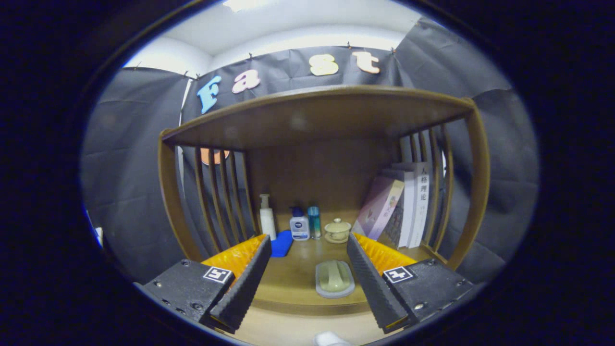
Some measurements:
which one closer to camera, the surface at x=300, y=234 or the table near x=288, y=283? table near x=288, y=283
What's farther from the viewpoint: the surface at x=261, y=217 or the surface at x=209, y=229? surface at x=261, y=217
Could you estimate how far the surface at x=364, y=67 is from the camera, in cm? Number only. 79.2
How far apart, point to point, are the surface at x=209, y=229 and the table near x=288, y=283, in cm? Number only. 23.4
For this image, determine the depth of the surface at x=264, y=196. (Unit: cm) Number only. 50.0
